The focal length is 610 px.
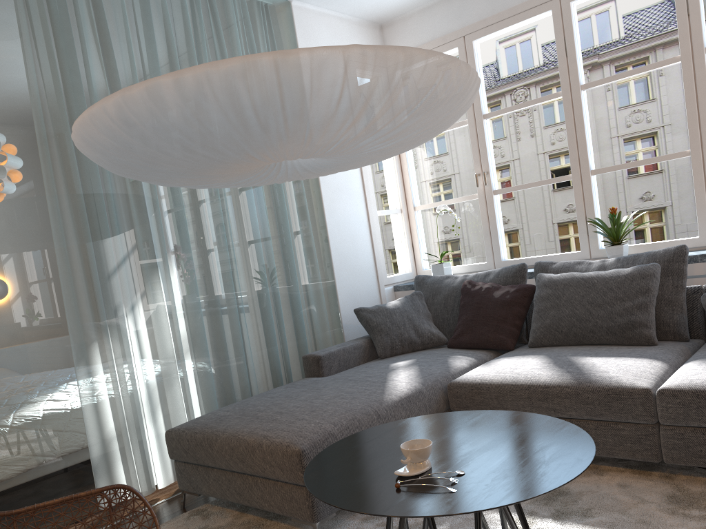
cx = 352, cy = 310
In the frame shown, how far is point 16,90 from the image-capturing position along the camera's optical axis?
2696mm

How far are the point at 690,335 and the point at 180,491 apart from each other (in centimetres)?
275

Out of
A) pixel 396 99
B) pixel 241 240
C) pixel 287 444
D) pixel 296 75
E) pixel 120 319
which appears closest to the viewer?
pixel 296 75

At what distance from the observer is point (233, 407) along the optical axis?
304cm

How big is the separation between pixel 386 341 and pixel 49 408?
73.6 inches

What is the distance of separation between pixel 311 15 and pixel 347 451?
10.7ft

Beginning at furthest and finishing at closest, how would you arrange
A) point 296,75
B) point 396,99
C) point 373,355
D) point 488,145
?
point 488,145, point 373,355, point 396,99, point 296,75

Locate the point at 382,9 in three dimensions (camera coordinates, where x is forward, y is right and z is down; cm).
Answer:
(437, 21, -216)

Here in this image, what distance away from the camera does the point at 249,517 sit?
2.72 metres

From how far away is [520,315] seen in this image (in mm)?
3461

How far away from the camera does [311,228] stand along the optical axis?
4.02 m

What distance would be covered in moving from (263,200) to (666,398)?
8.03 ft

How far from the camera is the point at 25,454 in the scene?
8.67 feet

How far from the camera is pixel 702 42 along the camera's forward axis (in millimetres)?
3346

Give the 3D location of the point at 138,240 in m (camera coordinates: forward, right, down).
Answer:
(3.09, -1.09, -0.36)

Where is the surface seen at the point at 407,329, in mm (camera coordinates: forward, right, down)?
(3776, 335, 120)

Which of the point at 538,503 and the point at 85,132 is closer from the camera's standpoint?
the point at 85,132

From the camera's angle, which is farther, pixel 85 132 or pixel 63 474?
pixel 63 474

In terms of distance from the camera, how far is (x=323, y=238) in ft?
13.4

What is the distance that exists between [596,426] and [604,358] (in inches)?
16.3

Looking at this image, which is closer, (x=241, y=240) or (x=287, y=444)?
(x=287, y=444)

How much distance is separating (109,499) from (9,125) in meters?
1.71

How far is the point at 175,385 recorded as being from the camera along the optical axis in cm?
320
